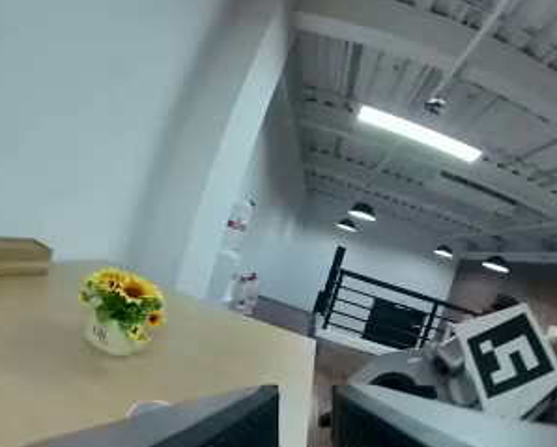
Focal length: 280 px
Query: For this image, is the spot at <288, 425> less than 100 cm away from the camera?
Result: yep
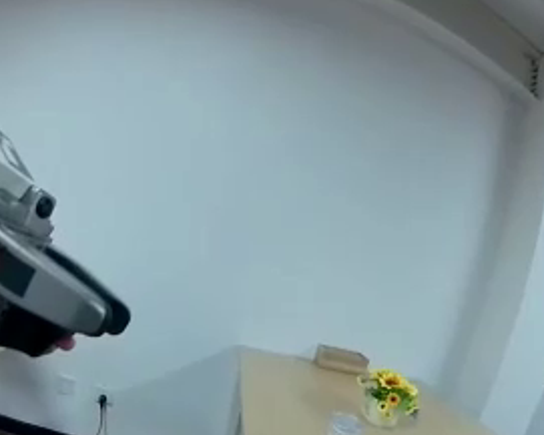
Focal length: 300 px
Query: For this image, is the spot at <328, 181> less than 200 cm away from the camera?
Result: yep
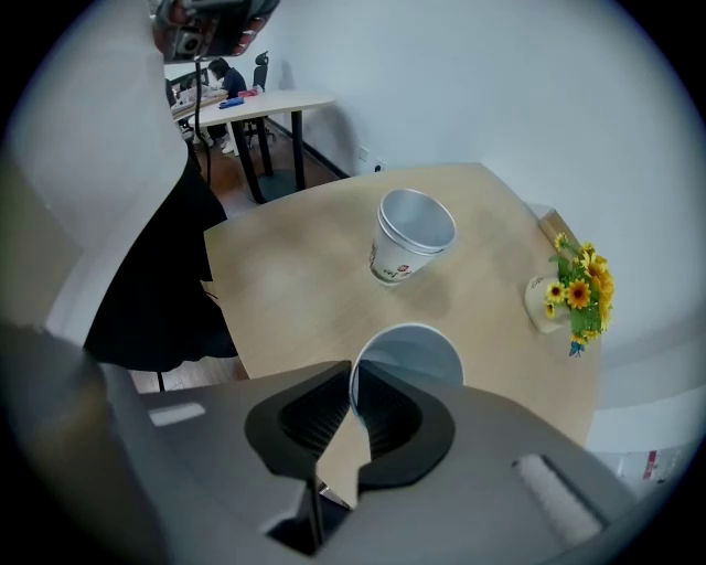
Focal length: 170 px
Query: For this image, is the spot at <279, 137> less than 400 cm away from the camera?
Result: yep
